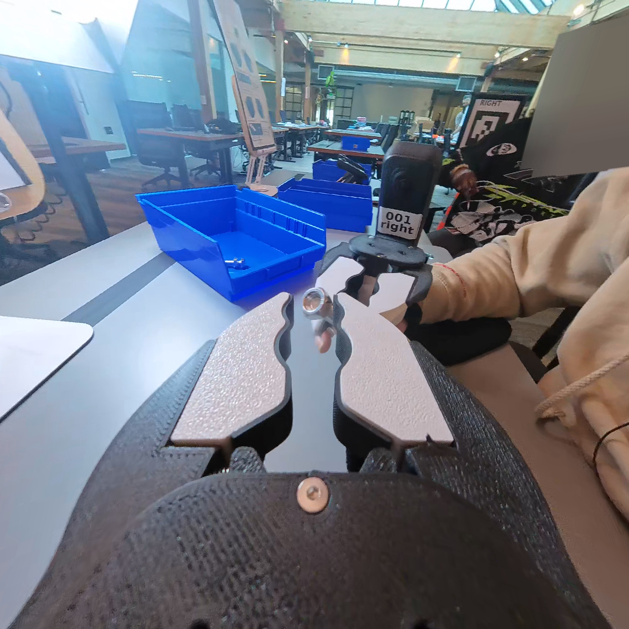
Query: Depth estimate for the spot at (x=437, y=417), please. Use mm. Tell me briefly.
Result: The spot at (x=437, y=417) has a depth from the camera of 69 millimetres.
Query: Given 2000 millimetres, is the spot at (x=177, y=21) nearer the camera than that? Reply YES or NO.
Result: NO
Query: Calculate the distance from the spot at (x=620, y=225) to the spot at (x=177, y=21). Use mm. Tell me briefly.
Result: The distance of the spot at (x=620, y=225) from the spot at (x=177, y=21) is about 7126 millimetres.
